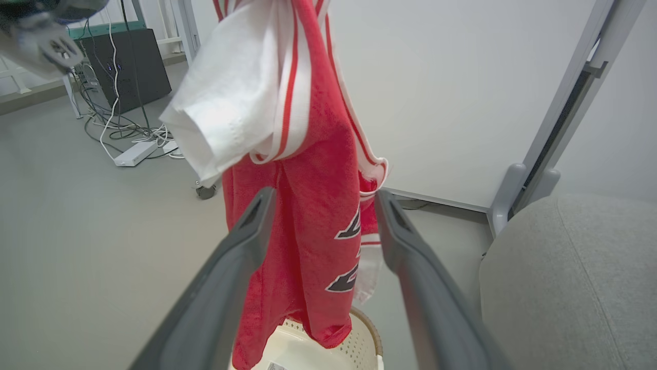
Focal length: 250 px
* **closest between the surface at 409,83 and the surface at 404,227:** the surface at 404,227
* **the surface at 466,51 camera range:** 54.5 cm
* **farther target (the surface at 59,103, the surface at 156,162):** the surface at 59,103
* **depth to the surface at 343,162:** 13.6 cm
* **spatial distance the surface at 59,103 to the surface at 156,162:** 160.7 cm
* **camera depth of the surface at 113,138:** 130.5 cm
